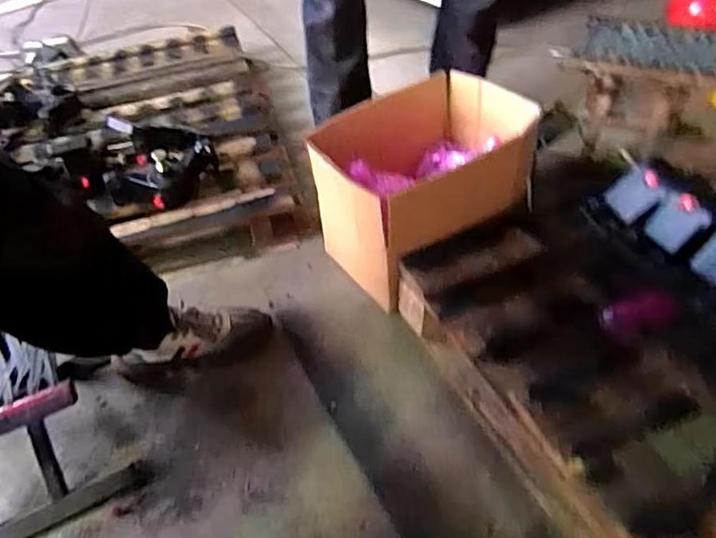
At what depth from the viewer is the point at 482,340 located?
77.7cm

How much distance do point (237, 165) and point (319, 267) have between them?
0.946ft

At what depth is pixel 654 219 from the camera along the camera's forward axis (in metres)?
0.853

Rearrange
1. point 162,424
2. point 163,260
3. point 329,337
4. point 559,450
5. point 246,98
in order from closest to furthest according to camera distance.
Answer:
point 559,450, point 162,424, point 329,337, point 163,260, point 246,98

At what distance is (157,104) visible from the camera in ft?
4.336

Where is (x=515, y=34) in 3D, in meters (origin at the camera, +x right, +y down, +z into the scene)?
(0.447, -0.673, 1.597)

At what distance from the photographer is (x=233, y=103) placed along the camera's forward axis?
1.326 metres

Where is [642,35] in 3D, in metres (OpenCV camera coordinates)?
(0.544, -0.452, 1.095)

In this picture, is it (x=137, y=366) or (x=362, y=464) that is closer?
(x=362, y=464)

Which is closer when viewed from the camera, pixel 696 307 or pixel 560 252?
pixel 696 307

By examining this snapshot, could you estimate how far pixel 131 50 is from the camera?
5.095ft

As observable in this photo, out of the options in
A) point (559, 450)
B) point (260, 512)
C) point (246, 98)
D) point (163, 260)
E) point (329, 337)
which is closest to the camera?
point (559, 450)

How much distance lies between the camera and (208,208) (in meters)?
1.025

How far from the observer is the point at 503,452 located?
30.21 inches

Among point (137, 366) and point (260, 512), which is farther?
point (137, 366)

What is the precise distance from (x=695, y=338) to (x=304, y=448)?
1.732 feet

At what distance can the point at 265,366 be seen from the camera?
2.918ft

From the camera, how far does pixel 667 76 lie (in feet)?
3.202

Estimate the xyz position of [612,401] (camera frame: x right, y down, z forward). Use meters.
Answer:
(0.293, 0.151, 0.708)

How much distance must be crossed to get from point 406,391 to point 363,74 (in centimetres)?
60.7

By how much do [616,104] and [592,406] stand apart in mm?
803

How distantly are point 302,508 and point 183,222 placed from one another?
1.917 ft

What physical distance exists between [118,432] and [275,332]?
27.5cm
